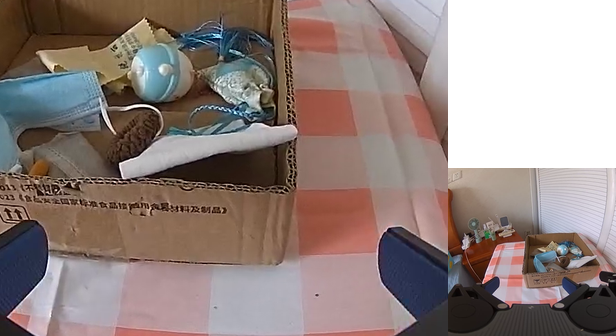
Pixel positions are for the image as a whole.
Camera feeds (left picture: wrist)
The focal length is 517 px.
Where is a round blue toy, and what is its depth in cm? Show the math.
Location: (162, 74)
Opposite edges: (130, 81), (191, 65)
Span in pixels = √((191 − 130)² + (81 − 65)²) = 63 px
True span ≈ 4.9 cm
Distance from the camera = focal length × true span / span in pixels = 517 × 4.9 / 63 = 40.2 cm
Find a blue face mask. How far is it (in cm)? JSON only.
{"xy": [24, 106], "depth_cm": 35.7}
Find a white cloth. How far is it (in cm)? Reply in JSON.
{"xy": [211, 146], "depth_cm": 27.0}
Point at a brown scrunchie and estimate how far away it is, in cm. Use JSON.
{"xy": [135, 133], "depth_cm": 36.1}
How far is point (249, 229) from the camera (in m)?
0.28
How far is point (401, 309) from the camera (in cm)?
28.8
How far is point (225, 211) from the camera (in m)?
0.27
